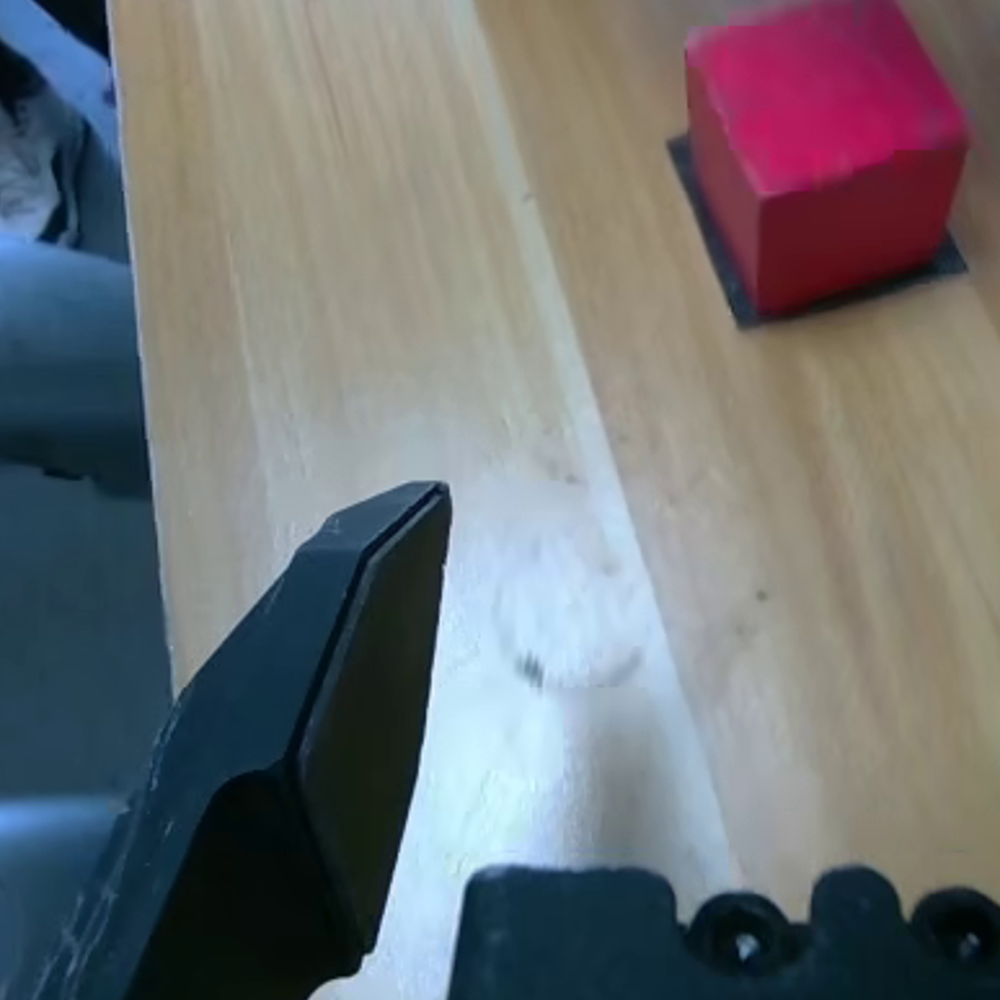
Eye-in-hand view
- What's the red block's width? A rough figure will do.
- 50 millimetres
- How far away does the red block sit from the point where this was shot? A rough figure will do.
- 177 millimetres
